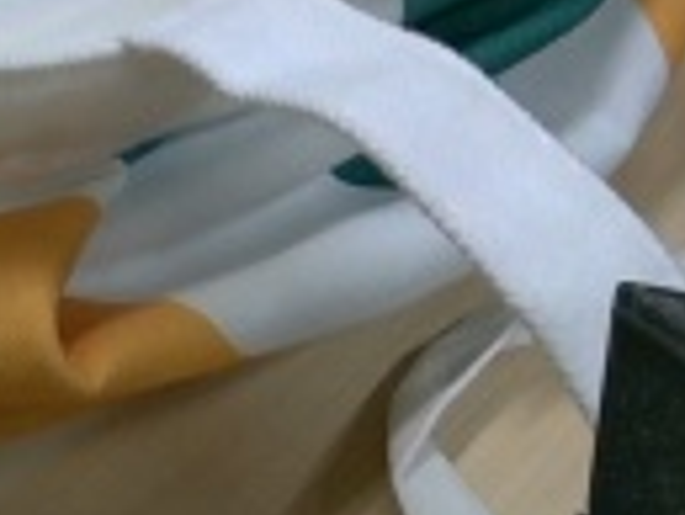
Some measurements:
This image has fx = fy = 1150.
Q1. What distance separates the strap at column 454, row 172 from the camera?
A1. 10.8 cm

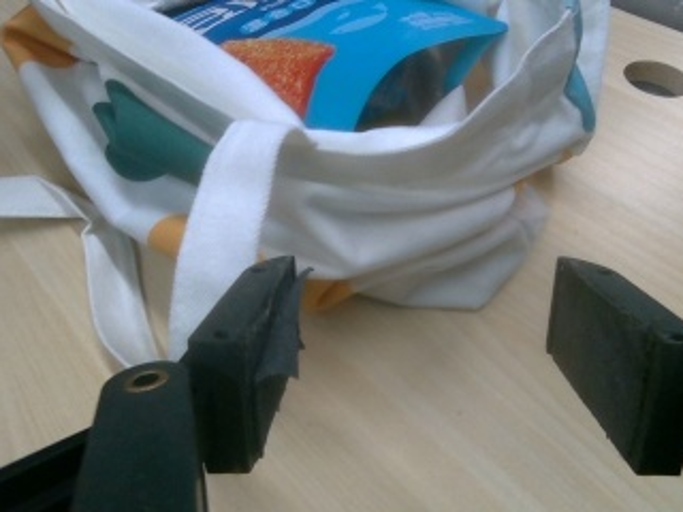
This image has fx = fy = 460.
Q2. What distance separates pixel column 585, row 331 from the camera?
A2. 8.5 cm

